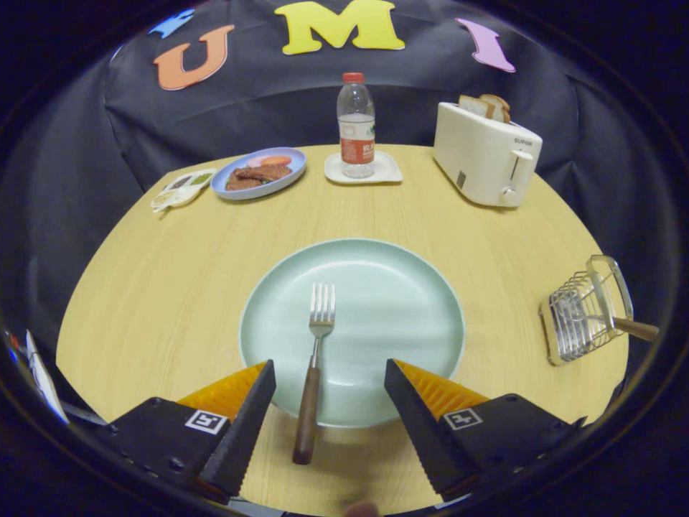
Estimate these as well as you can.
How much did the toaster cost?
The photo can't show what the toaster cost, so I can't tell.

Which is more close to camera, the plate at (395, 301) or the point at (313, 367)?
the point at (313, 367)

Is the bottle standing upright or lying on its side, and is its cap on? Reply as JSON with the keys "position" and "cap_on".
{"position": "upright", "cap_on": true}

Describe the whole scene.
A light wooden table is set with a pale green plate, a fork, a dish of food, a bottle on a small white tray, a white toaster and a wire basket. Behind it hangs a dark cloth with colourful letters on it. Two black and orange gripper fingers reach in from the bottom of the view.

